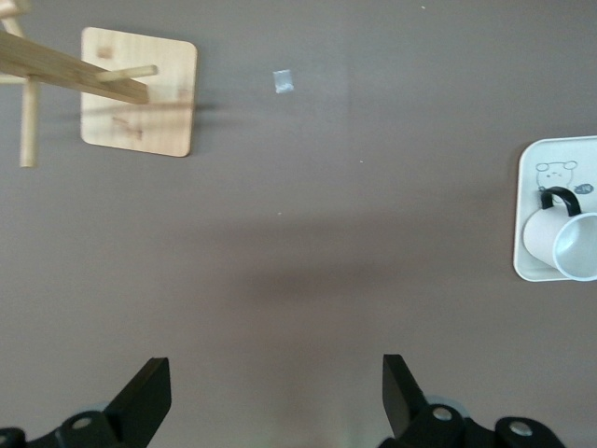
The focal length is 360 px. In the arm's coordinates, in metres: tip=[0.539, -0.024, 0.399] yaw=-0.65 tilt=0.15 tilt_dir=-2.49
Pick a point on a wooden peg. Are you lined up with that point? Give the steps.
Wooden peg: pixel (147, 70)
Going straight down, the gripper lands at: (305, 207)
Offset right in the picture ≈ -0.151 m
Offset up in the picture ≈ 0.173 m
Picture right, in the arm's axes = (cos(yaw), sin(yaw)) = (cos(-0.65), sin(-0.65)) = (0.796, -0.605)
Picture up, in the arm's axes = (-sin(yaw), cos(yaw)) = (0.605, 0.796)
Move = offset right * picture right + offset up * picture up = -0.151 * (0.796, -0.605) + 0.173 * (0.605, 0.796) = (-0.016, 0.229) m
Target = tip + move = (0.539, -0.024) + (-0.016, 0.229) = (0.523, 0.205) m
Distance to move = sqrt((-0.016)^2 + 0.229^2) = 0.230 m
Lined up (within 0.02 m)? 0.230 >= 0.02, so no
